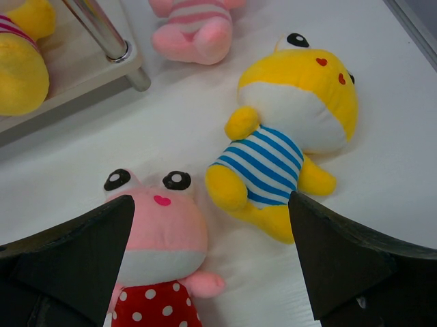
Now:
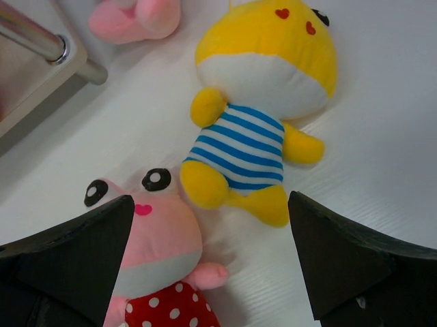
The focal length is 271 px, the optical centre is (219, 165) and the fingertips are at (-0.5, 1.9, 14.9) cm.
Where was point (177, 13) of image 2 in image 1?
[228, 47]
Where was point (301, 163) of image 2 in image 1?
[313, 193]
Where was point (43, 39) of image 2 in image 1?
[113, 39]
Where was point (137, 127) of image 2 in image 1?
[166, 135]
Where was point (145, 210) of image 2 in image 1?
[165, 201]
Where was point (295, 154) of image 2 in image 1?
[308, 184]
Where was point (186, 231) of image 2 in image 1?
[197, 231]
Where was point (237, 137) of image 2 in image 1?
[264, 153]
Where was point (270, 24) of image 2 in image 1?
[311, 67]
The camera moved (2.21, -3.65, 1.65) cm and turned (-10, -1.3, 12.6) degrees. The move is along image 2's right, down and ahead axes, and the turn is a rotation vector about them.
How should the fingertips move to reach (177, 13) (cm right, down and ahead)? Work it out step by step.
Match in image 1: (228, 47)
Lens distortion: small
With the camera's turn undone = (228, 47) rotated by (10, 1.3, -12.6) degrees = (201, -14)
Parallax in y = -14 - 13 = -27 px
Pixels from centre = -14 - 165 = -179 px
Depth = (focal length * move down - pixels from centre * move ahead) / parallax = (271 * (-3.65) - (-179) * 1.65) / (-27) = (-989.15 - (-295.35)) / (-27) = -693.8 / (-27) = 25.7 cm
Right of the camera ~ -4.1 cm
Down from the camera ~ -14.6 cm
From the fingertips = (right, down, depth) - fingertips = (-4.1, -14.6, 25.7) - (-0.5, 1.9, 14.9) = (-3.6, -16.5, 10.8) cm
Between the fingers? no
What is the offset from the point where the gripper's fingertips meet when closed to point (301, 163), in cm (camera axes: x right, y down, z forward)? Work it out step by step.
Match in image 1: (313, 193)
Lens distortion: small
With the camera's turn undone = (313, 193) rotated by (10, 1.3, -12.6) degrees = (319, 124)
Parallax in y = 124 - 163 = -39 px
Pixels from centre = 124 - 165 = -41 px
Depth = (focal length * move down - pixels from centre * move ahead) / parallax = (271 * (-3.65) - (-41) * 1.65) / (-39) = (-989.15 - (-67.65)) / (-39) = -921.5 / (-39) = 23.6 cm
Right of the camera = (x - centre x) * depth / focal length = (301 - 219) * 23.6 / 271 = 7.1 cm
Down from the camera = (y - centre y) * depth / focal length = (163 - 165) * 23.6 / 271 = -0.2 cm
From the fingertips = (right, down, depth) - fingertips = (7.1, -0.2, 23.6) - (-0.5, 1.9, 14.9) = (7.6, -2.1, 8.7) cm
Between the fingers? no
